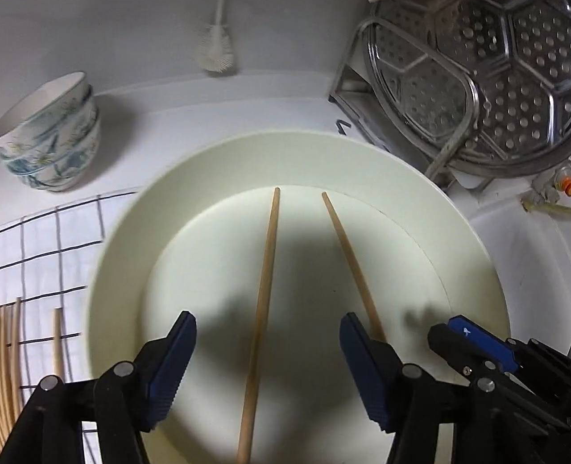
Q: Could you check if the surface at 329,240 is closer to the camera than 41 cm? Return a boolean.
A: True
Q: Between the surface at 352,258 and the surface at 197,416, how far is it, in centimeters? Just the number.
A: 16.8
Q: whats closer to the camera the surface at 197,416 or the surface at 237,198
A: surface at 197,416
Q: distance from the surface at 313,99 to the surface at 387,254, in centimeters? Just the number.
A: 28.8
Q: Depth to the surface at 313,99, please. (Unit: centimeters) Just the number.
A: 39.9
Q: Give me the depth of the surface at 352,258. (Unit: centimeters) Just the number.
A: 22.2
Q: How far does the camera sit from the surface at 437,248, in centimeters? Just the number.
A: 23.1
